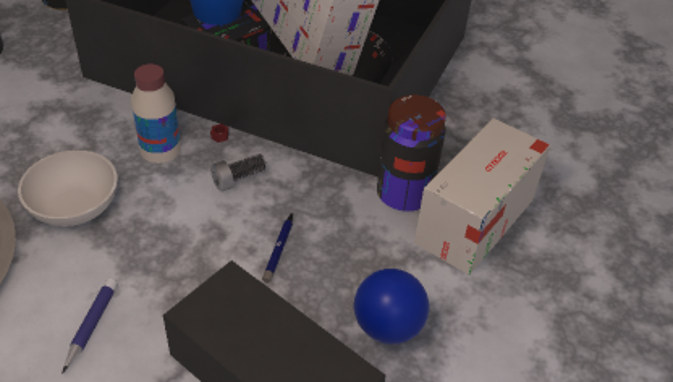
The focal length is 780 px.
Between pixel (232, 282) and pixel (408, 254), the one lying at greater depth is pixel (408, 254).
The z-distance from the camera to the bowl at (68, 186) is 82.2cm.
The distance separating pixel (408, 254) and the bowl at (68, 186) is roughly 36.6cm.
Comparing pixel (374, 318) and the bottle at (154, 115), the more distant object is the bottle at (154, 115).
As far as I can tell, pixel (363, 335) is 71.5cm from the camera.
